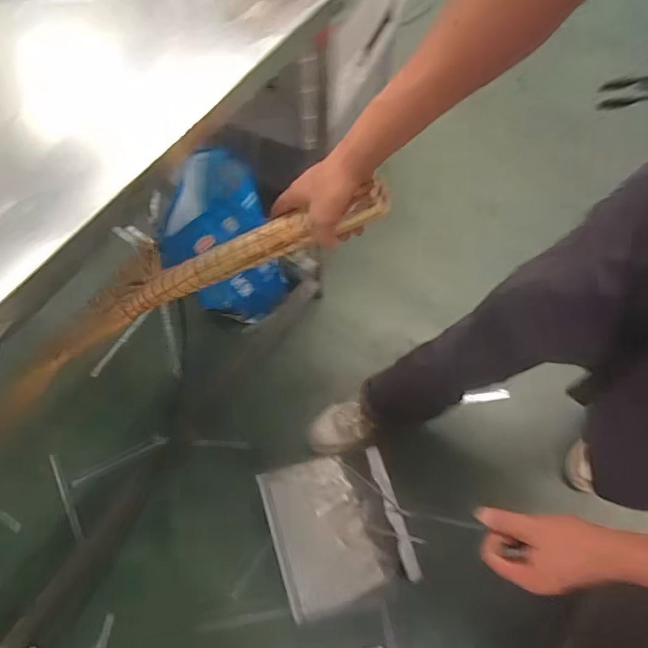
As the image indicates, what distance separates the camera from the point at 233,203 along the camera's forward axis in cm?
100.8

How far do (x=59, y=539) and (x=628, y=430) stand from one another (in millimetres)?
1119

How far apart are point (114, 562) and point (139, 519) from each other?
96 millimetres

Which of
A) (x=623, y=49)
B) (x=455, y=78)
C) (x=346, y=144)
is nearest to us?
(x=455, y=78)

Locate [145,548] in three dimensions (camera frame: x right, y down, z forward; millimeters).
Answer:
(-390, 491, 1046)

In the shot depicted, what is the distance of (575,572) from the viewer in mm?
402

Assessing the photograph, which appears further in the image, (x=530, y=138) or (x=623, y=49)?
(x=530, y=138)

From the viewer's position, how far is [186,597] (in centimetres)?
101.5

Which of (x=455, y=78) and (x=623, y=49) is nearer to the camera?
(x=455, y=78)

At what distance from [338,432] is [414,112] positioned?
788 mm

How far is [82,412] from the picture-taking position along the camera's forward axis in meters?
1.053

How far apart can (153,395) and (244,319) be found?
276 millimetres

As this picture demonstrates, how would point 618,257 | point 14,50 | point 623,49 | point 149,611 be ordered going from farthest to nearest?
point 14,50, point 623,49, point 149,611, point 618,257

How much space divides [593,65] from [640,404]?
96.5 centimetres

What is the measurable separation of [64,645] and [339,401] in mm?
758

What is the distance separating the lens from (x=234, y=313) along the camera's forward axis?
1.158 meters

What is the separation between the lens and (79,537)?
3.448 feet

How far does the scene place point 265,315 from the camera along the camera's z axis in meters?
1.203

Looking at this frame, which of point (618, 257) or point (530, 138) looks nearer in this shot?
point (618, 257)

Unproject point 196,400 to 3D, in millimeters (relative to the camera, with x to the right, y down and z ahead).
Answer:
(-297, 179, 1111)

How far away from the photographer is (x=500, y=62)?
1.303ft

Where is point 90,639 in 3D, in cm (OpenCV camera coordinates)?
(-48.0, 64.7, 98.2)

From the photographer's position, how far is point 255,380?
44.48 inches
